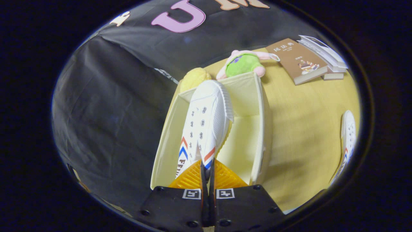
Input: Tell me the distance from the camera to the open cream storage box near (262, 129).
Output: 106 millimetres
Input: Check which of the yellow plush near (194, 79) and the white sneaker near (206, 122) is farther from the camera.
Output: The yellow plush
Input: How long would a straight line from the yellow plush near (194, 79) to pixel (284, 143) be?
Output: 418 millimetres
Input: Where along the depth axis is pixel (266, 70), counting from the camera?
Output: 328 millimetres
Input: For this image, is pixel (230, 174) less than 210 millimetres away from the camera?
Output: Yep
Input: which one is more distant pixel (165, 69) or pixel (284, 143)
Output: Pixel (165, 69)
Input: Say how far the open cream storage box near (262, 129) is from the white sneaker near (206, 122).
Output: 67 millimetres
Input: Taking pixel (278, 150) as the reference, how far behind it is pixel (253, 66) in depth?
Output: 44 millimetres
